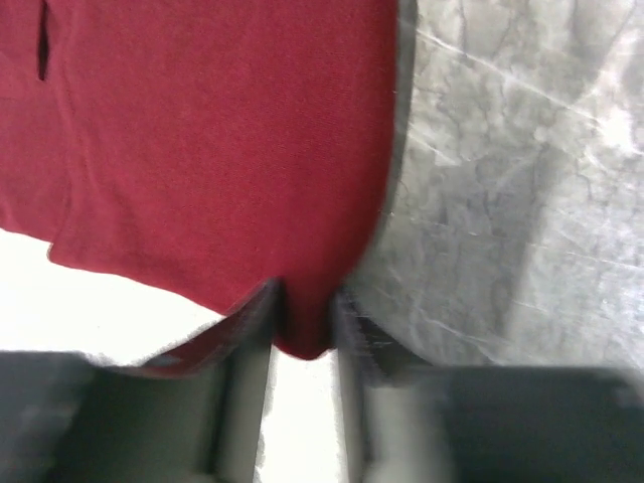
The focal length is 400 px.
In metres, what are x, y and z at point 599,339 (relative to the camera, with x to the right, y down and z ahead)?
(0.080, 0.028, 0.112)

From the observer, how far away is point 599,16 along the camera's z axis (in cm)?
10.3

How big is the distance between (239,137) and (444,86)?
83mm

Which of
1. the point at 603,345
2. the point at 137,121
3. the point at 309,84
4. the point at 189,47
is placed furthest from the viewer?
the point at 137,121

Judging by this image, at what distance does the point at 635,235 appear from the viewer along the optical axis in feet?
0.344

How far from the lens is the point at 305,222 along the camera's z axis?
5.91 inches

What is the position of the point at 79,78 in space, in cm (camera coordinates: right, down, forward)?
(-12.6, -8.6, 20.4)

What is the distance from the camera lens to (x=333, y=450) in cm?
17.1

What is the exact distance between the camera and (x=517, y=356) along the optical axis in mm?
125

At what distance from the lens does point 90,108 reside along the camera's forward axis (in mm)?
204

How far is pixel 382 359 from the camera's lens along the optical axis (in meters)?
0.077

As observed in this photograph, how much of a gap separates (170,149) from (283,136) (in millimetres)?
65

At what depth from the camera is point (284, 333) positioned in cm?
16.1

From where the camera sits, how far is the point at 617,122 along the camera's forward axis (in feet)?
0.340

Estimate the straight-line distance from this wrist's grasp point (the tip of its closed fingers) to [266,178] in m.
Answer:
0.048

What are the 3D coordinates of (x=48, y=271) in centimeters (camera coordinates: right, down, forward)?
(-20.7, 2.1, 29.7)

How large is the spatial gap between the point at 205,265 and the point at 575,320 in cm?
14.6

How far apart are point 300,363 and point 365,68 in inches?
4.81

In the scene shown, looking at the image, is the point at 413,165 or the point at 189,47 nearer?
the point at 413,165

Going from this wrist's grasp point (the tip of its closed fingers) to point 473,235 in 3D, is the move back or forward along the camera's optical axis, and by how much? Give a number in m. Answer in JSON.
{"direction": "back", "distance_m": 0.022}

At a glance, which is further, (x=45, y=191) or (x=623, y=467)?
(x=45, y=191)

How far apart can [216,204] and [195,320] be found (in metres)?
0.071

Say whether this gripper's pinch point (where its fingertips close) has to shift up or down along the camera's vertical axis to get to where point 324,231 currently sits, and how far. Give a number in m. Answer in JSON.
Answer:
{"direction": "up", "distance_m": 0.022}

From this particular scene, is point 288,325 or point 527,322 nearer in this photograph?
point 527,322

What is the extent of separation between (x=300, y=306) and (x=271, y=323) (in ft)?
0.102

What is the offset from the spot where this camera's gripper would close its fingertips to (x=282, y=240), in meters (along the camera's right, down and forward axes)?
(-0.009, -0.019, 0.008)

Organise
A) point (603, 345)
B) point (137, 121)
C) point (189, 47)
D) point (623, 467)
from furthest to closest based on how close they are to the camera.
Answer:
point (137, 121)
point (189, 47)
point (603, 345)
point (623, 467)
